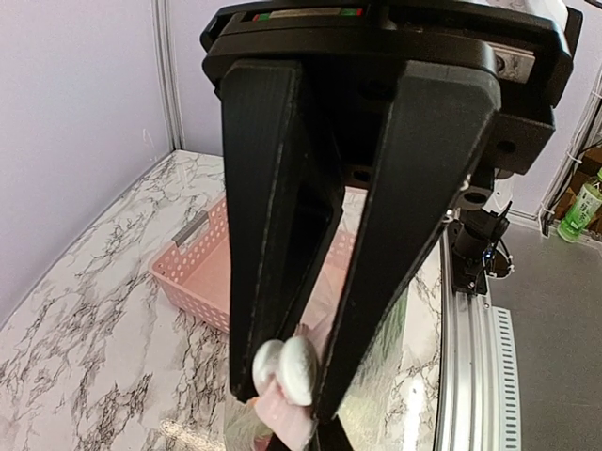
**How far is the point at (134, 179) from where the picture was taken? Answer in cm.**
71.6 centimeters, roughly.

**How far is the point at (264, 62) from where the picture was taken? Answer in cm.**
6.4 centimeters, roughly.

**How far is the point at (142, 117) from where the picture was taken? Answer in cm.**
68.3 centimeters, roughly.

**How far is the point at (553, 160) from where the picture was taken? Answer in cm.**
58.8 centimeters, roughly.

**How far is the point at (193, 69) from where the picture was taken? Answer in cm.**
69.3 centimeters, roughly.

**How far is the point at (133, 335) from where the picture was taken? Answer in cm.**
40.7 centimeters, roughly.

